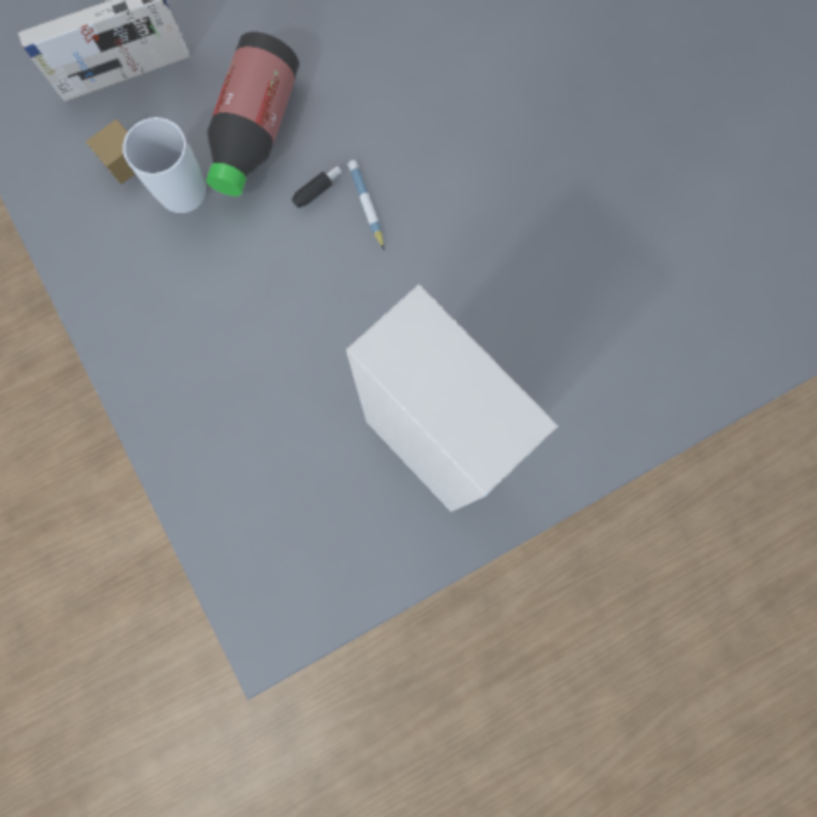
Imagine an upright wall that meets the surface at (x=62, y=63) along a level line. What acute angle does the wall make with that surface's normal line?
90 deg
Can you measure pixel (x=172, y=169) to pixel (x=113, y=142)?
0.09 m
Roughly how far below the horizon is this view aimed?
80 deg
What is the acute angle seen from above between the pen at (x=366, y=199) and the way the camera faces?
24 deg
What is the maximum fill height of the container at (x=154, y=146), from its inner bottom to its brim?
0.07 m
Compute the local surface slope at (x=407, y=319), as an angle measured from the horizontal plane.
0 deg
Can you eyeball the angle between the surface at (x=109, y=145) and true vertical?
90 deg
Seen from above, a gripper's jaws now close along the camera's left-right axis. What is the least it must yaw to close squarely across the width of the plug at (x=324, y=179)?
46 deg
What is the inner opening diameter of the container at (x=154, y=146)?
0.05 m
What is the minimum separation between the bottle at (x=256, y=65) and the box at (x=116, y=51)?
0.05 m
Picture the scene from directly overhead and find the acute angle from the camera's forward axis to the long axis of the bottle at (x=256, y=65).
11 deg
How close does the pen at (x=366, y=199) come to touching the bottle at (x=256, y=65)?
0.07 m
